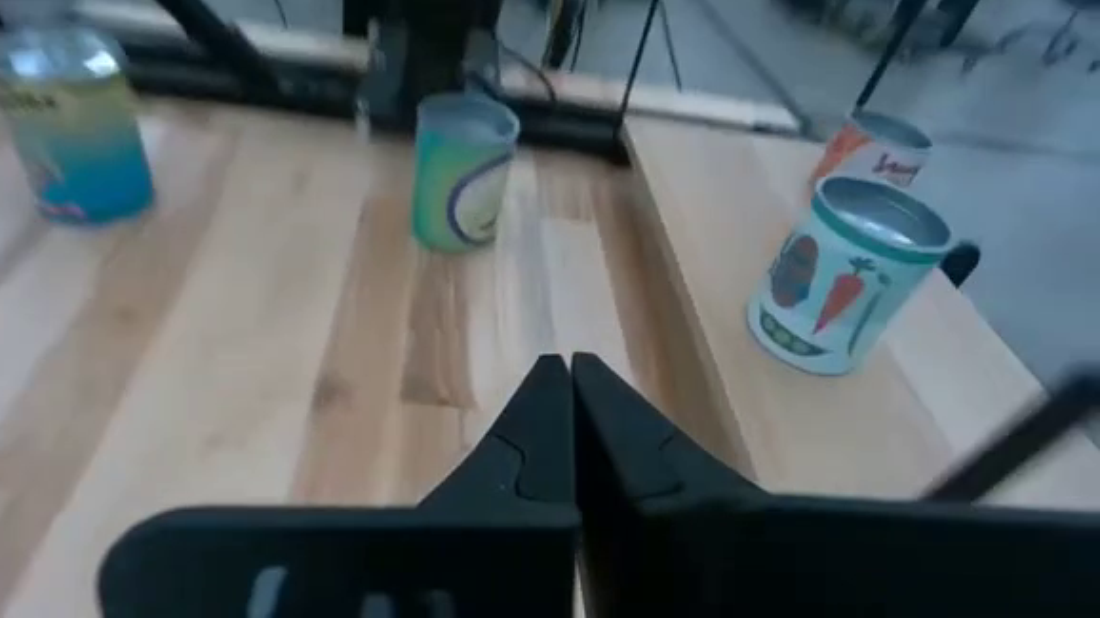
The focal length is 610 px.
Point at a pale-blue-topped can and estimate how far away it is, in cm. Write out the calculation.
Pixel: (467, 130)
Opposite edges: (461, 249), (469, 93)
Size in pixels = √((469 - 461)² + (249 - 93)²) = 156 px
True size ≈ 10.3 cm
Distance from the camera = focal length × true size / size in pixels = 610 × 10.3 / 156 = 40.3 cm
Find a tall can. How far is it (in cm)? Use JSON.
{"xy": [878, 151], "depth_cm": 43.0}
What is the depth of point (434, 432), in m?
0.31
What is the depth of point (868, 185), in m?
0.30
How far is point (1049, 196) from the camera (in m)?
2.72
